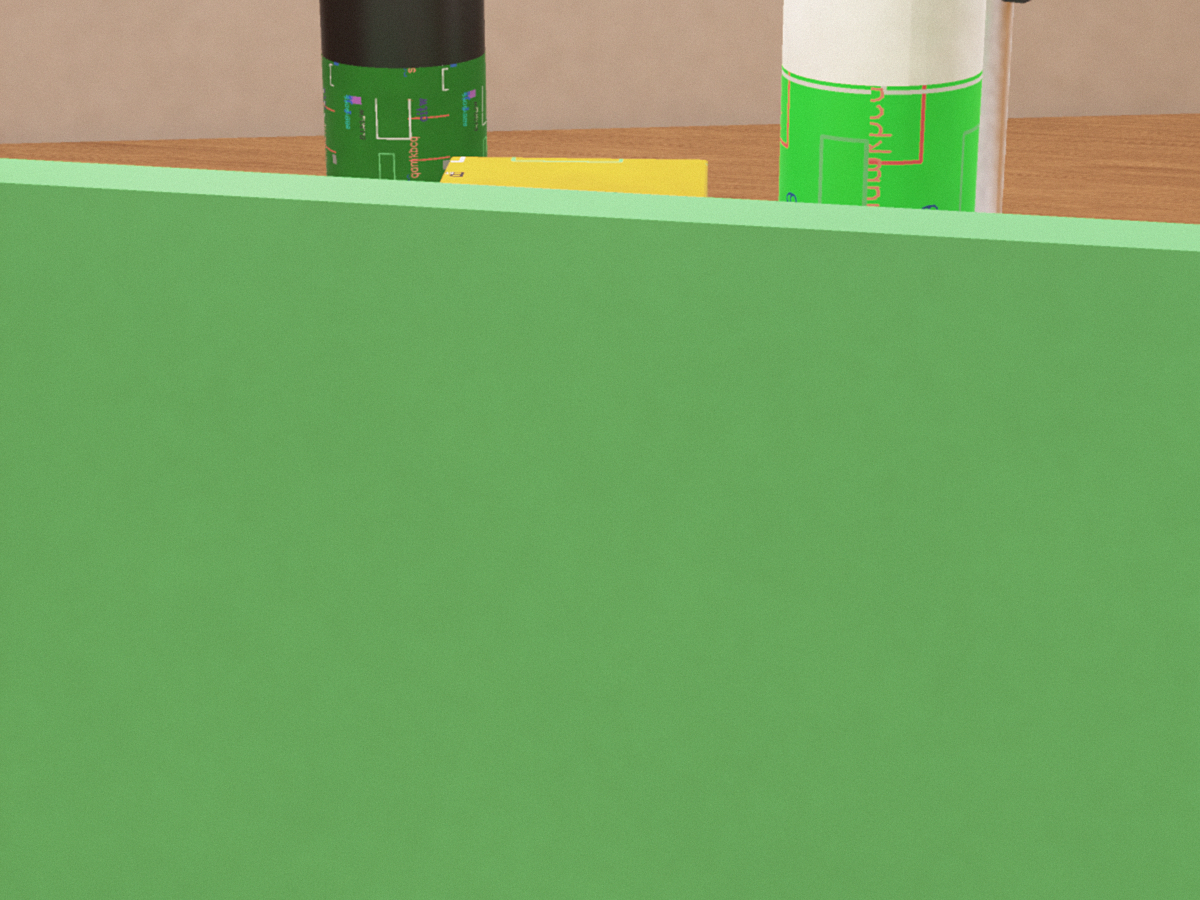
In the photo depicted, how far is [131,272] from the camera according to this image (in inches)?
20.26

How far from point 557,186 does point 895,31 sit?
0.219m

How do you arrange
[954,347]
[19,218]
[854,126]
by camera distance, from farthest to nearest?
[854,126] → [19,218] → [954,347]

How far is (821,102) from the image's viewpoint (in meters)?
1.042

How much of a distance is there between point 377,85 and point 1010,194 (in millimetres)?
3082

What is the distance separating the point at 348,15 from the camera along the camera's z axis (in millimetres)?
1087

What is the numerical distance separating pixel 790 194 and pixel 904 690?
0.587 m

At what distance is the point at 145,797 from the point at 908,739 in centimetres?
17.8

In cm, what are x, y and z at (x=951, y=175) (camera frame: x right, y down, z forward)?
(15.3, -11.9, 105.2)

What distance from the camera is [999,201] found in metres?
1.249

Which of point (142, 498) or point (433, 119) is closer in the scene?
point (142, 498)

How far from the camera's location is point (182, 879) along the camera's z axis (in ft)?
1.856

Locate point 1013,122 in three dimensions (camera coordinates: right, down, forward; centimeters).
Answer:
(78.0, -61.8, 456.6)

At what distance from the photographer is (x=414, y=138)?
3.612 feet

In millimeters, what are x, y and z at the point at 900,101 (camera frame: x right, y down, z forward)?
(128, -148, 1030)

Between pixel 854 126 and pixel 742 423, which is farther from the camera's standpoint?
pixel 854 126

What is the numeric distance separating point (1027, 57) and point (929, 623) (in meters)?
4.201

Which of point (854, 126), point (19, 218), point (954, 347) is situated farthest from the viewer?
point (854, 126)

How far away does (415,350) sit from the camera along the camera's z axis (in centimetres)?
50.6

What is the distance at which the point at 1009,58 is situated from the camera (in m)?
1.225

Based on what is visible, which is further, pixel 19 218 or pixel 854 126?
pixel 854 126

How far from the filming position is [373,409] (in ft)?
1.683

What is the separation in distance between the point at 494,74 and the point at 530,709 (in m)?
4.013
